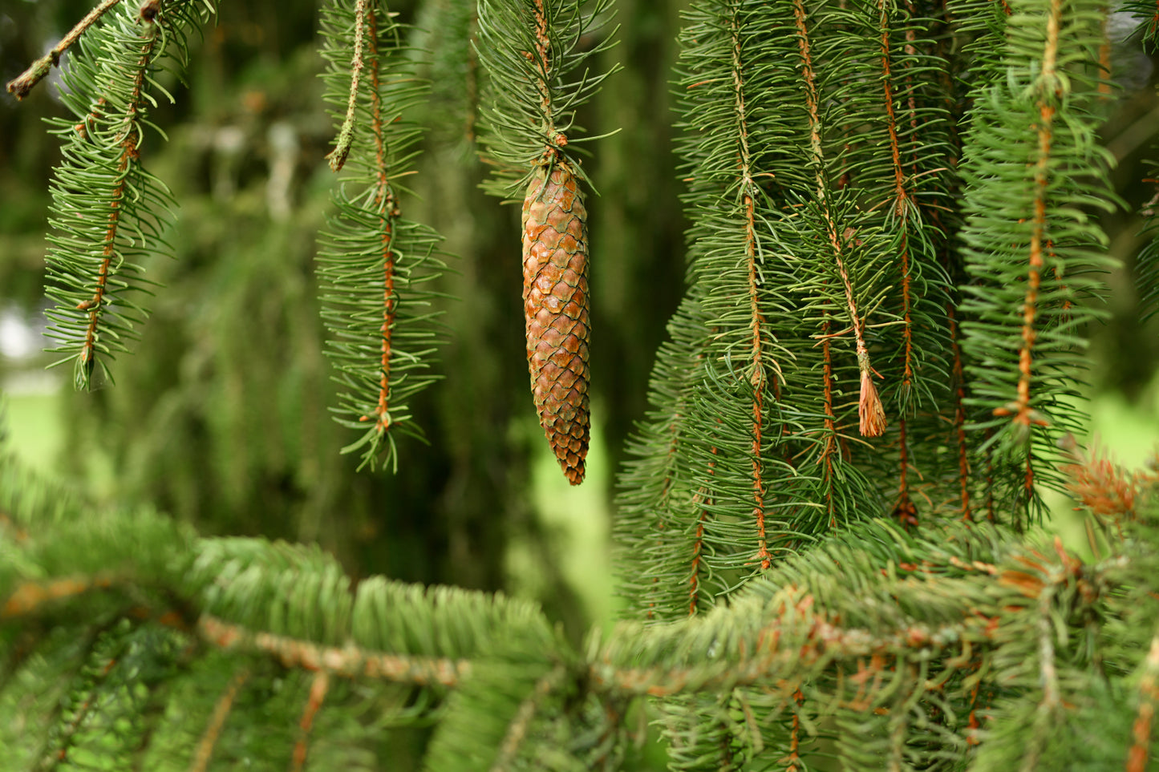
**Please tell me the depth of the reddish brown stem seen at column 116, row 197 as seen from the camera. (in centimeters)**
35.3 cm from the camera.

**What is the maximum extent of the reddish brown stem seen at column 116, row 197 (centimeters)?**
around 13.5 cm

